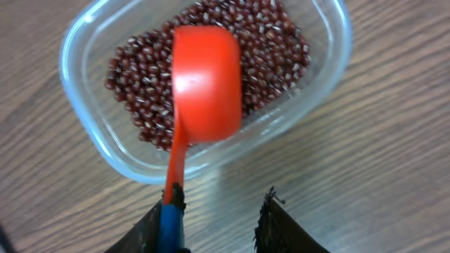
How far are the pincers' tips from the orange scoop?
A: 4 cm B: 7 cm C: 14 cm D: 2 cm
B
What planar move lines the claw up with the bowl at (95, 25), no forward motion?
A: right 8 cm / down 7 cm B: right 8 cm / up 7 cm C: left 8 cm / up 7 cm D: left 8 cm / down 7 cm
C
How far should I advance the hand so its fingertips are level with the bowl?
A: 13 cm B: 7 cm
B
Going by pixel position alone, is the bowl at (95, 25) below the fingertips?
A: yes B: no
B
